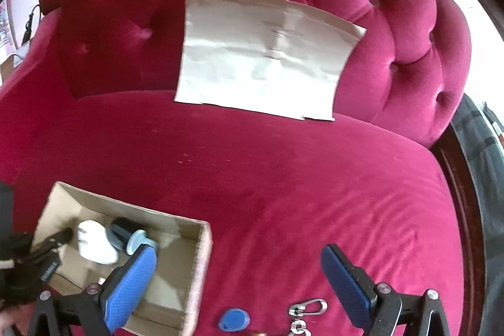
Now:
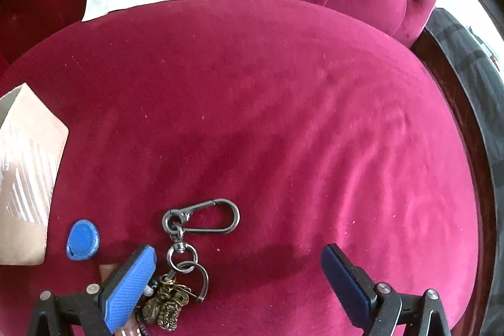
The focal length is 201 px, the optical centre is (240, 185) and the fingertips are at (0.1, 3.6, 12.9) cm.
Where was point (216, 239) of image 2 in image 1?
[315, 317]
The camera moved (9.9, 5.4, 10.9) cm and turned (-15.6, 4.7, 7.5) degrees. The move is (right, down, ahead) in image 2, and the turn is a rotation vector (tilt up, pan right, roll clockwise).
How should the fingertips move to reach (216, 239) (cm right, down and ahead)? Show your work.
Match in image 1: (315, 317)
Lens distortion: too large to triangulate
Depth by eye ≈ 11.4 cm
Right of the camera = (x − centre x) × depth / focal length = (216 − 240) × 11.4 / 201 = -1.4 cm
Down from the camera = (y − centre y) × depth / focal length = (239 − 185) × 11.4 / 201 = 3.1 cm
Offset = (right, down, depth) − fingertips = (-1.4, 3.1, 11.4) − (0.1, 3.6, 12.9) = (-1.5, -0.5, -1.5) cm
Would closing now pinch that exact spot? yes
